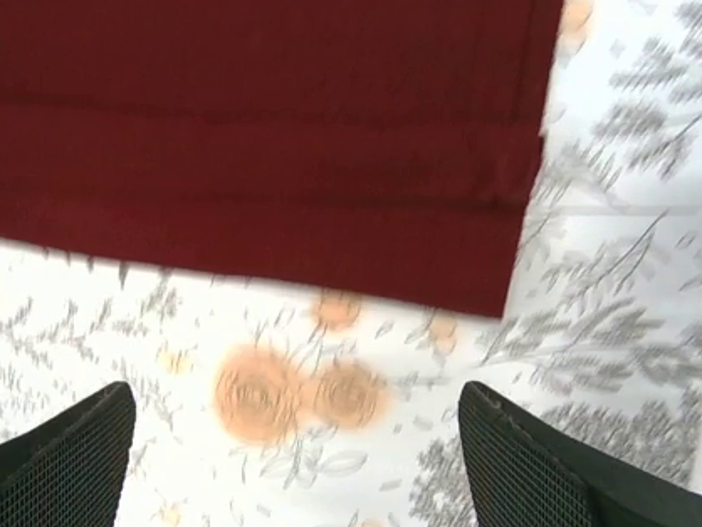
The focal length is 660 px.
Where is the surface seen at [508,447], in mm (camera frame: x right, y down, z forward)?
(27, 32, 115)

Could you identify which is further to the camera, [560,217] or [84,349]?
[84,349]

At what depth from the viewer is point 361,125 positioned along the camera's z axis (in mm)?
278

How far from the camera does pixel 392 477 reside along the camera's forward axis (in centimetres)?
28.5

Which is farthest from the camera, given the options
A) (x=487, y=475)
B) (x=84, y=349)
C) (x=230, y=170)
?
(x=84, y=349)

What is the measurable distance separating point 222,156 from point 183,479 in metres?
0.152

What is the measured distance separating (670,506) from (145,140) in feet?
0.871

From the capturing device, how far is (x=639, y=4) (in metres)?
0.261

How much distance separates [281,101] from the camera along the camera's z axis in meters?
0.286

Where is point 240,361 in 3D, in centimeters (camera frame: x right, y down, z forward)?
(-5.0, 4.5, 29.6)

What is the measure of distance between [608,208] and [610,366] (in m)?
0.062

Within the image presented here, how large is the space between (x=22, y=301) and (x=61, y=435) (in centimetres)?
24.3

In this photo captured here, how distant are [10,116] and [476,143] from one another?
21.5 centimetres

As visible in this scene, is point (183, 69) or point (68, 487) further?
point (183, 69)

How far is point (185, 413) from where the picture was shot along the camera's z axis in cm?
30.2

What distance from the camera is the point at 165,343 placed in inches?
11.91

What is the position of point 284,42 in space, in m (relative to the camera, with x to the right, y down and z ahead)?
(-0.029, -0.093, 0.285)

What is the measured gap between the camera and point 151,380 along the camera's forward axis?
30.5 cm

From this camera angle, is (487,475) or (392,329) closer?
(487,475)

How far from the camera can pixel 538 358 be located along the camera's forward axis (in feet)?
0.891

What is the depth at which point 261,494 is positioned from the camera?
0.973ft

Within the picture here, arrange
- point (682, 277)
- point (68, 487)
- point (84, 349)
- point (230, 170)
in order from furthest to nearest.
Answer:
point (84, 349), point (230, 170), point (682, 277), point (68, 487)

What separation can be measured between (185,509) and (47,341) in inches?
4.22
